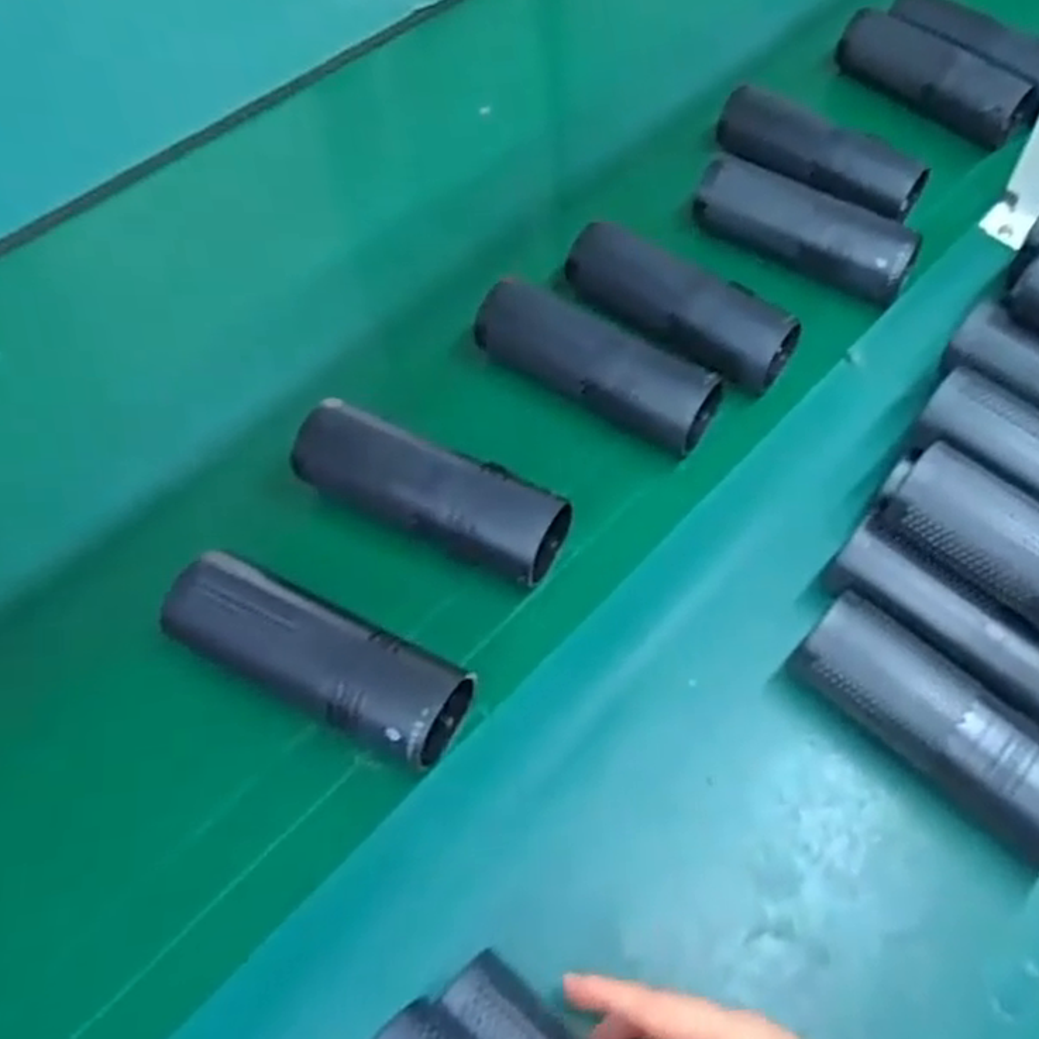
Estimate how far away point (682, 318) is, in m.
0.630
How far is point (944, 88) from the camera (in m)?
0.787
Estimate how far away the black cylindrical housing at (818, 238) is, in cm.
71.3
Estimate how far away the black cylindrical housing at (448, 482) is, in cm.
56.5
